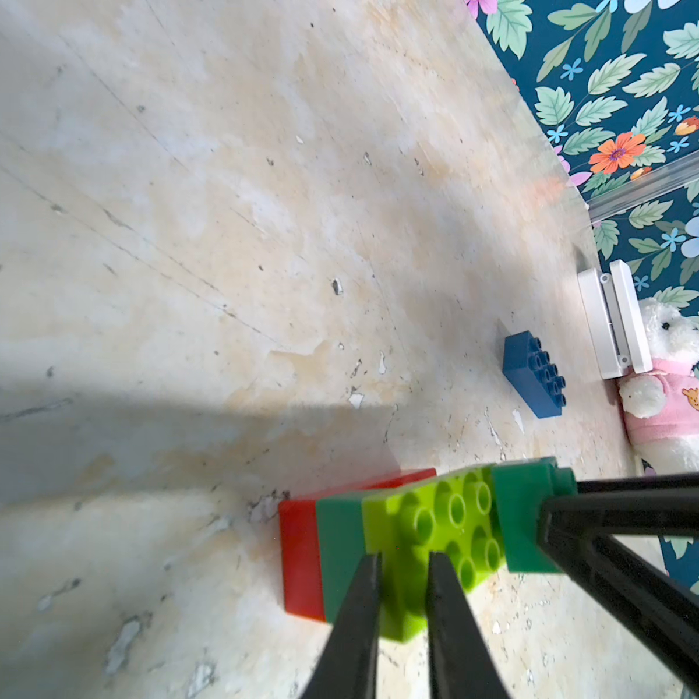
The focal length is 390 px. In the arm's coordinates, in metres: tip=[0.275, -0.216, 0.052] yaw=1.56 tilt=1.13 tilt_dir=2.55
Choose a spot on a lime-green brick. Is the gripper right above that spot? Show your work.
Lime-green brick: at (449, 521)
Where the gripper would land: (407, 572)
Gap right in the image ≈ 0.004 m
Gap up in the image ≈ 0.011 m
Image right, in the arm's axes = (cos(yaw), sin(yaw)) = (cos(1.56), sin(1.56)) = (0.011, 1.000)
Image up, in the arm's axes = (-sin(yaw), cos(yaw)) = (-1.000, 0.011)
Move = gap right × image right + gap up × image up = 0.004 × (0.011, 1.000) + 0.011 × (-1.000, 0.011) = (-0.011, 0.004) m
Target = tip + move = (0.275, -0.216) + (-0.011, 0.004) = (0.264, -0.212) m
Length of the move = √((-0.011)² + 0.004²) = 0.012 m
Lined up (within 0.02 m)? 0.012 < 0.02, so yes
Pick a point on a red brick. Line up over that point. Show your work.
Red brick: at (302, 557)
Where the gripper would land: (407, 572)
Gap right in the image ≈ -0.010 m
Gap up in the image ≈ 0.002 m
Image right, in the arm's axes = (cos(yaw), sin(yaw)) = (cos(1.56), sin(1.56)) = (0.011, 1.000)
Image up, in the arm's axes = (-sin(yaw), cos(yaw)) = (-1.000, 0.011)
Move = gap right × image right + gap up × image up = -0.010 × (0.011, 1.000) + 0.002 × (-1.000, 0.011) = (-0.002, -0.010) m
Target = tip + move = (0.275, -0.216) + (-0.002, -0.010) = (0.273, -0.226) m
Length of the move = √((-0.002)² + (-0.010)²) = 0.010 m
Lined up before the move (within 0.02 m)? 0.010 < 0.02, so yes
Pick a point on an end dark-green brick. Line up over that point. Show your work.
End dark-green brick: at (519, 521)
Where the gripper would land: (407, 572)
Gap right in the image ≈ 0.036 m
Gap up in the image ≈ 0.010 m
Image right, in the arm's axes = (cos(yaw), sin(yaw)) = (cos(1.56), sin(1.56)) = (0.011, 1.000)
Image up, in the arm's axes = (-sin(yaw), cos(yaw)) = (-1.000, 0.011)
Move = gap right × image right + gap up × image up = 0.036 × (0.011, 1.000) + 0.010 × (-1.000, 0.011) = (-0.010, 0.036) m
Target = tip + move = (0.275, -0.216) + (-0.010, 0.036) = (0.265, -0.180) m
Length of the move = √((-0.010)² + 0.036²) = 0.037 m
Lined up before the move (within 0.02 m)? 0.037 ≥ 0.02, so no
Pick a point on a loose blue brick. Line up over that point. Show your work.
Loose blue brick: at (532, 374)
Where the gripper would land: (407, 572)
Gap right in the image ≈ 0.155 m
Gap up in the image ≈ 0.095 m
Image right, in the arm's axes = (cos(yaw), sin(yaw)) = (cos(1.56), sin(1.56)) = (0.011, 1.000)
Image up, in the arm's axes = (-sin(yaw), cos(yaw)) = (-1.000, 0.011)
Move = gap right × image right + gap up × image up = 0.155 × (0.011, 1.000) + 0.095 × (-1.000, 0.011) = (-0.093, 0.156) m
Target = tip + move = (0.275, -0.216) + (-0.093, 0.156) = (0.182, -0.060) m
Length of the move = √((-0.093)² + 0.156²) = 0.182 m
Lined up before the move (within 0.02 m)? 0.182 ≥ 0.02, so no
